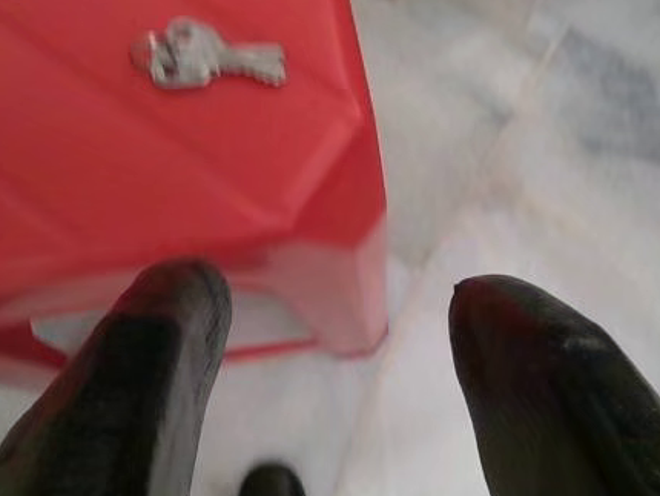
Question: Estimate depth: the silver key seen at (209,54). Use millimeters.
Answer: 229 mm.

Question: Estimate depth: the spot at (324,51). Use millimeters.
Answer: 233 mm.

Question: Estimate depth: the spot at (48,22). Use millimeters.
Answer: 237 mm.

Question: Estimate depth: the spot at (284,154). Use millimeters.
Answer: 223 mm.

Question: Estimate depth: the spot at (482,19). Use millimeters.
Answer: 718 mm.

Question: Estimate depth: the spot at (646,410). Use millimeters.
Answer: 62 mm.

